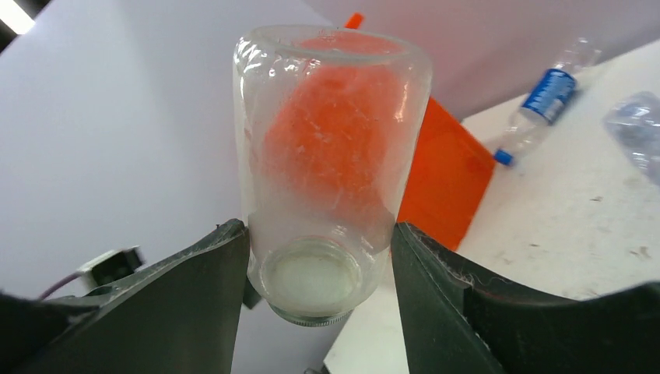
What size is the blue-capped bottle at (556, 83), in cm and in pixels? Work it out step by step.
Actual size ≈ 24.1 cm
Endpoints: (502, 164), (586, 39)
Apparent size = √((586 − 502)² + (164 − 39)²) = 151 px
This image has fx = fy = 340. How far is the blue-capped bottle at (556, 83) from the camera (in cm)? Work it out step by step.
Distance = focal length × actual size ÷ apparent size = 340 × 24.1 ÷ 151 = 54.3 cm
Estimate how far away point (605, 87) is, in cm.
51.5
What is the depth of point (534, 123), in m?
0.570
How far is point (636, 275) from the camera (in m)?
0.323
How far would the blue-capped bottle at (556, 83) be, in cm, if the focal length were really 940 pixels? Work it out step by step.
Distance = focal length × actual size ÷ apparent size = 940 × 24.1 ÷ 151 = 150.0 cm
